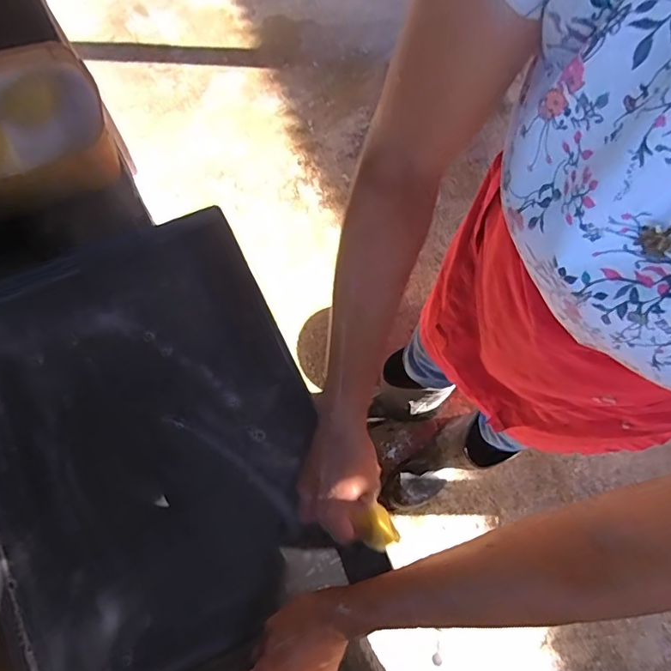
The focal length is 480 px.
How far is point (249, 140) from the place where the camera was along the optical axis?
1655mm

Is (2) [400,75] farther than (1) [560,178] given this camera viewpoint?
Yes

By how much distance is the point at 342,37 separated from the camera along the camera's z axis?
185.3 centimetres

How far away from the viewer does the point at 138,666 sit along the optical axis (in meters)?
0.411

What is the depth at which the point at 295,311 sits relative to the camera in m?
1.434

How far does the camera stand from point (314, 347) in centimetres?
135.2

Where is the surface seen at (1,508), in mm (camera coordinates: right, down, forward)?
(-329, 172, 455)

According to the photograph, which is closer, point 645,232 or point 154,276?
point 645,232

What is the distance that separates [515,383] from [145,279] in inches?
17.82

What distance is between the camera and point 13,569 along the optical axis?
1.440 feet

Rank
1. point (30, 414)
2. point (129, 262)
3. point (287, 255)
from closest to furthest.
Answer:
point (30, 414), point (129, 262), point (287, 255)

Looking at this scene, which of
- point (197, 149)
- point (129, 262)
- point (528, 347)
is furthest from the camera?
point (197, 149)

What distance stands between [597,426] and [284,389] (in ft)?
1.167

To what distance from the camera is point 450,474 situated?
1.194m

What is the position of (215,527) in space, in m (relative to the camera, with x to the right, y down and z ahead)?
(-0.122, 0.196, 0.467)

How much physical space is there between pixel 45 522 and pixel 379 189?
44.5cm

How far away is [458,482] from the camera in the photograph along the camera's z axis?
1.227m

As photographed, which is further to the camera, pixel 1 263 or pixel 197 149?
pixel 197 149

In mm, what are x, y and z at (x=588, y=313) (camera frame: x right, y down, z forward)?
(134, -10, 255)

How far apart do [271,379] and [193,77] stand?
5.185ft

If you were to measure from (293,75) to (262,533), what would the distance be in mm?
1689

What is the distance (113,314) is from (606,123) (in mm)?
502

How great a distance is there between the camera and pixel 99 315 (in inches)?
21.55
